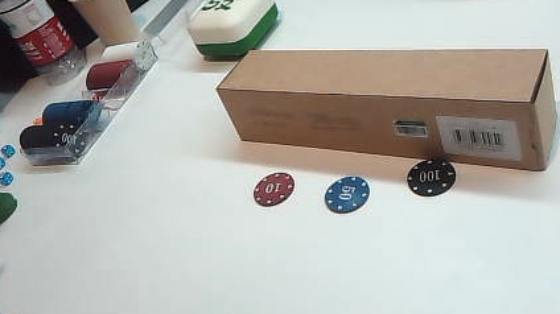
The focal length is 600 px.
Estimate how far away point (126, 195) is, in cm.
60.8
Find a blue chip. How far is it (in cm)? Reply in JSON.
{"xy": [349, 194], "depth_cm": 49.7}
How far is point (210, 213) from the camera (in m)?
0.54
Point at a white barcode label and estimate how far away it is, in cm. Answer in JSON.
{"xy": [474, 137], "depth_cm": 46.0}
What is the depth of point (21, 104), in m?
0.86
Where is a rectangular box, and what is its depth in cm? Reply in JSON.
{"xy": [392, 104], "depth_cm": 48.0}
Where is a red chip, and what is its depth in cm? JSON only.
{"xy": [275, 189], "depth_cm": 53.6}
